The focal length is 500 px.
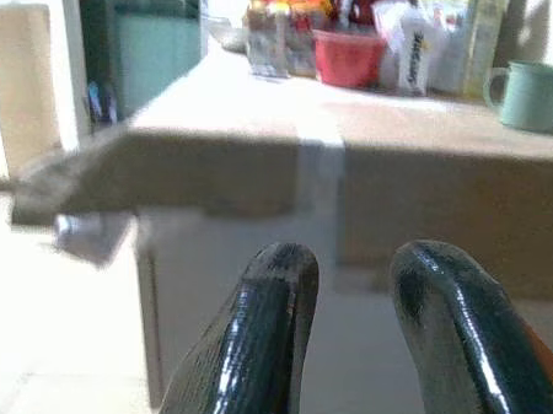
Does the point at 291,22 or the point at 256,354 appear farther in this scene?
the point at 291,22

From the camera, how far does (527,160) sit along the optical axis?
52.2 centimetres

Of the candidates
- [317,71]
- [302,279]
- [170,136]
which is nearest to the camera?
[302,279]

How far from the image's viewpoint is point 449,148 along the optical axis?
1.729 ft

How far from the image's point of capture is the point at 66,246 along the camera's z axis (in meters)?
0.532

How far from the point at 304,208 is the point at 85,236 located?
230 mm

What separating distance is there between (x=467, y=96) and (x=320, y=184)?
446 mm

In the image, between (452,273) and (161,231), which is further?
(161,231)

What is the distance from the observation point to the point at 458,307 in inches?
2.75

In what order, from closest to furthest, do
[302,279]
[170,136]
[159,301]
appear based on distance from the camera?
[302,279], [170,136], [159,301]

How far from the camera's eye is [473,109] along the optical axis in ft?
2.434

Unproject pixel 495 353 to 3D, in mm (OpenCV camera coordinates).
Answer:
(28, 19, 61)

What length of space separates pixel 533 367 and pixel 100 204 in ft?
1.713

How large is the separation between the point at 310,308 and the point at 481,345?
36mm

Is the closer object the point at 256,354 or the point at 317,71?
the point at 256,354

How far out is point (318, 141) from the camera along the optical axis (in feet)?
1.708

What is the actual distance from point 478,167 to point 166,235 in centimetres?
34.9

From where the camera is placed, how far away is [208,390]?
0.061m

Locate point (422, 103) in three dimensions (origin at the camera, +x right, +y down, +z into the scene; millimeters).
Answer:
(223, -158, 754)

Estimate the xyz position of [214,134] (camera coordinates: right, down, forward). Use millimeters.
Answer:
(-62, -73, 516)

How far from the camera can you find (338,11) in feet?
3.008

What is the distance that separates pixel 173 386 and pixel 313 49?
0.873 m

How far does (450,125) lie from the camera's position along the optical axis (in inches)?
24.76
